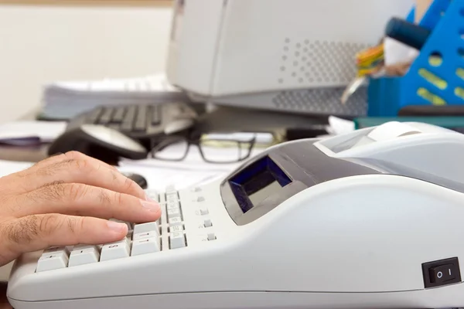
Measure the eyeglasses at pixel (205,148) to the stack of paper at pixel (105,94), straight line.
14.9 inches

Please tell me how long the black mouse at pixel (99,144) is.
4.6 inches

From the camera, how far is the eyeglasses at pixel (205,148)?
42.9 inches

Can you estimate how long the eyeglasses at pixel (205,148) is?
5.5 inches

Checking: how far is the black mouse at pixel (99,144) from my camera right now?
39.6 inches

